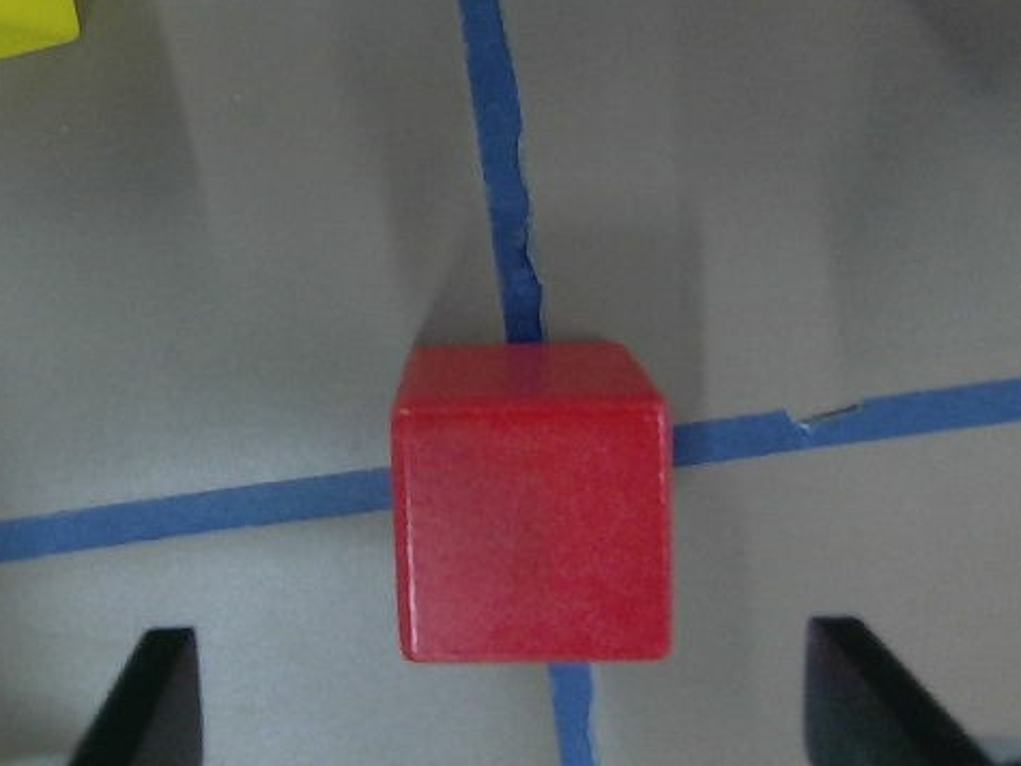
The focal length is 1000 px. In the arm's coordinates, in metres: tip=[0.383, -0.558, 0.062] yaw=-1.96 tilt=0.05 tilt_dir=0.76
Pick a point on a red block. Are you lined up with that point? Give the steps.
Red block: at (531, 500)
Going straight down, the gripper lands at: (492, 600)
Error right in the picture ≈ 0.007 m
Error up in the picture ≈ 0.018 m
Picture right, in the arm's axes = (cos(yaw), sin(yaw)) = (cos(-1.96), sin(-1.96)) = (-0.379, -0.925)
Picture up, in the arm's axes = (-sin(yaw), cos(yaw)) = (0.925, -0.379)
Move = error right × picture right + error up × picture up = 0.007 × (-0.379, -0.925) + 0.018 × (0.925, -0.379) = (0.014, -0.013) m
New position = tip + move = (0.383, -0.558) + (0.014, -0.013) = (0.397, -0.571) m
Distance to move = √(0.014² + (-0.013)²) = 0.019 m
Lined up (within 0.02 m)? 0.019 < 0.02, so yes
